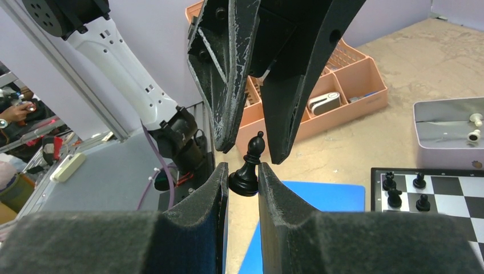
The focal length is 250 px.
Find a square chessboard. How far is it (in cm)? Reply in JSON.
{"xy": [452, 190], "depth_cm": 32.9}
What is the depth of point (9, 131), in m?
1.297
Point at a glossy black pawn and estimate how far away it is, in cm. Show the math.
Position in the image: (242, 179)
Edges: (241, 195), (250, 139)
Span in pixels = √((250 - 241)² + (195 - 139)²) = 57 px
True span ≈ 3.1 cm
Distance = focal length × true span / span in pixels = 250 × 3.1 / 57 = 13.6 cm
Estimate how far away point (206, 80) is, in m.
0.156
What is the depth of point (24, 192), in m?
1.727
